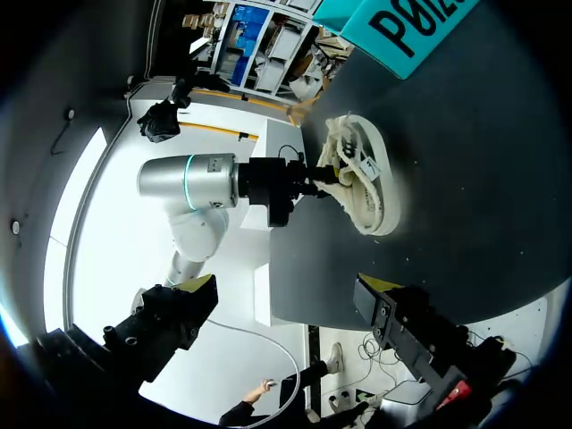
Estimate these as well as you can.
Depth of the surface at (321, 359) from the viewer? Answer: 140.2 centimeters
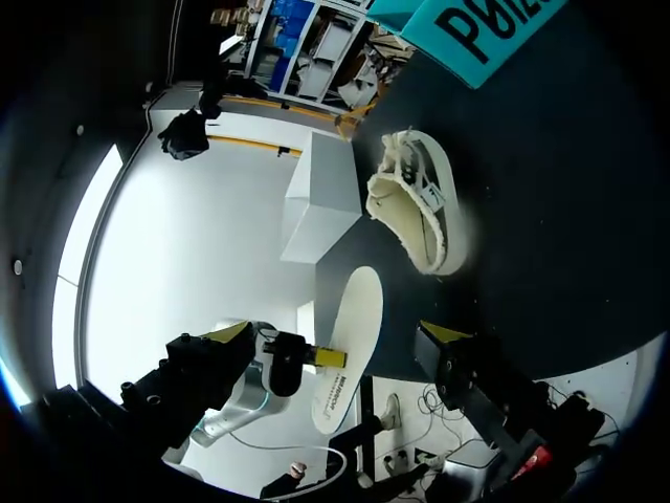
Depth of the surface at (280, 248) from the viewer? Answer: 172.0 centimeters
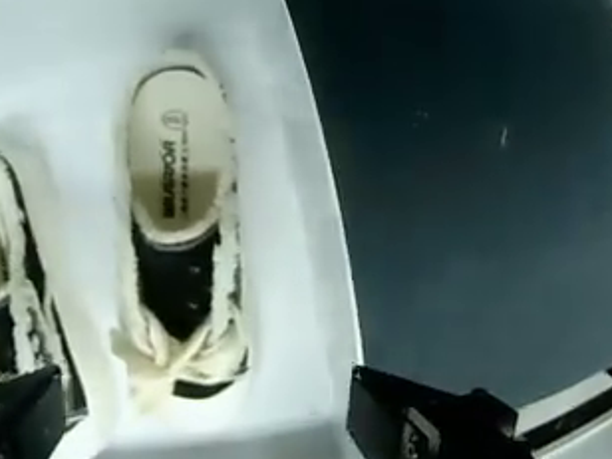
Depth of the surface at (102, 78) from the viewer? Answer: 26.4 centimeters
